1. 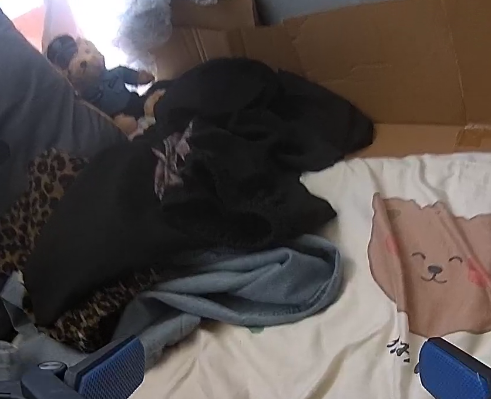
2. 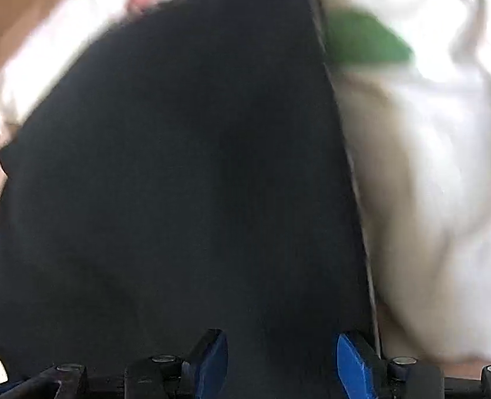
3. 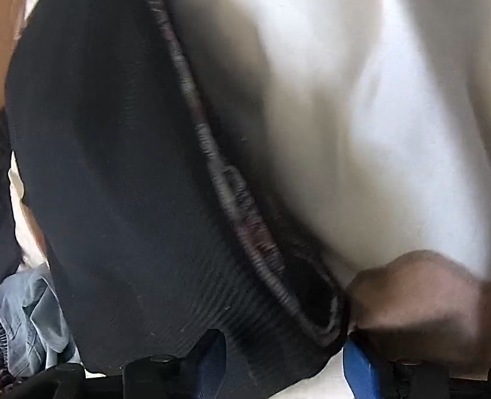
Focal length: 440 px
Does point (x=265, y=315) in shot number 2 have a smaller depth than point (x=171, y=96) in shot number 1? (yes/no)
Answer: Yes.
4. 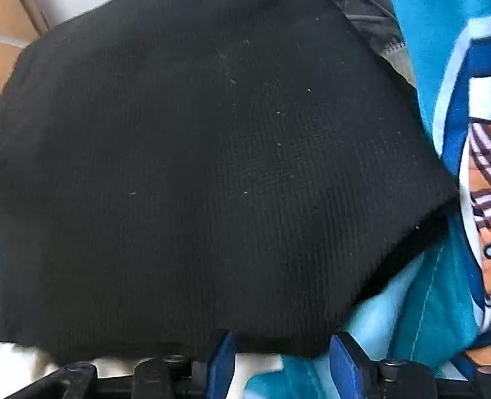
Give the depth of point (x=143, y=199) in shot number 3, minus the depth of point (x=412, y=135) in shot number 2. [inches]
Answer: -2.1 in.
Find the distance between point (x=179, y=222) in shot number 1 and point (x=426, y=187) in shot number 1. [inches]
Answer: 11.9 in.
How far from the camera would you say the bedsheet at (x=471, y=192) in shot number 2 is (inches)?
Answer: 6.8 in.
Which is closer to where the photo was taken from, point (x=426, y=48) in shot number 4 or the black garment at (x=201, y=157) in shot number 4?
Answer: Point (x=426, y=48) in shot number 4.
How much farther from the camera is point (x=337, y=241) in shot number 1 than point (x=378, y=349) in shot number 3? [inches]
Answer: 15.0 in.
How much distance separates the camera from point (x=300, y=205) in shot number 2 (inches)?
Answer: 7.6 in.
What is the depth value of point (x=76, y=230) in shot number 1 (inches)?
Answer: 19.4 in.
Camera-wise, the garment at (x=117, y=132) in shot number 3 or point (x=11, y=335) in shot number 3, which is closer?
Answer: The garment at (x=117, y=132) in shot number 3.
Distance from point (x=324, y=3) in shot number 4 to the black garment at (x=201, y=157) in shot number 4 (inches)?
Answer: 6.1 in.
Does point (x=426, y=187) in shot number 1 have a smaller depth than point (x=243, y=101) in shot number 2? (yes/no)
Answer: No.
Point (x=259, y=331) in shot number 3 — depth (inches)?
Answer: 4.8 in.
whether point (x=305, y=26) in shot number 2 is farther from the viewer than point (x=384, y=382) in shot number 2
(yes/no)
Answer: Yes.
